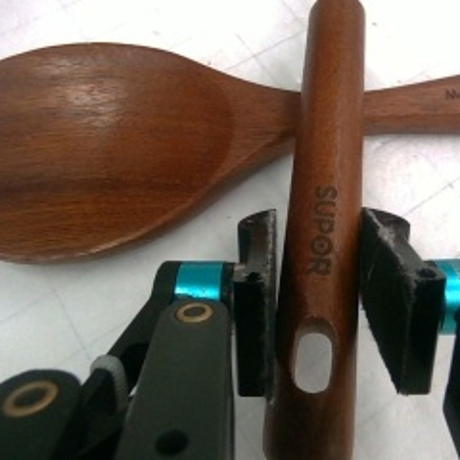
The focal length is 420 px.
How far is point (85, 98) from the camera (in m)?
0.133
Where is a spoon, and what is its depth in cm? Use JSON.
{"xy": [94, 138], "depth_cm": 13.1}
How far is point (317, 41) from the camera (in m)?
0.105
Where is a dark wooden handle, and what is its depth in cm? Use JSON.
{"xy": [311, 416], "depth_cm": 7.7}
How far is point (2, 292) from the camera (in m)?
0.120
